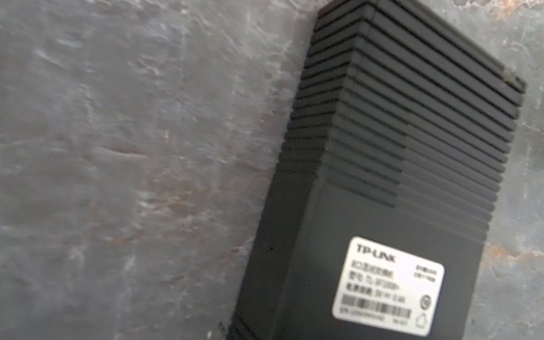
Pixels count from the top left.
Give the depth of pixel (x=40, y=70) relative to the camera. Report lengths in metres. approx. 0.089 metres
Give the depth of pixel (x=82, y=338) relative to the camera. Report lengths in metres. approx. 0.095 metres
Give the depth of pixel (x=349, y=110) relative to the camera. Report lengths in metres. approx. 0.095 metres
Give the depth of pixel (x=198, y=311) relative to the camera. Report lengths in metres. approx. 0.107 metres
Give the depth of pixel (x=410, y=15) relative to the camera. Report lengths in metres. approx. 0.101 metres
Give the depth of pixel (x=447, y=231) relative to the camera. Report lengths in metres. approx. 0.111 metres
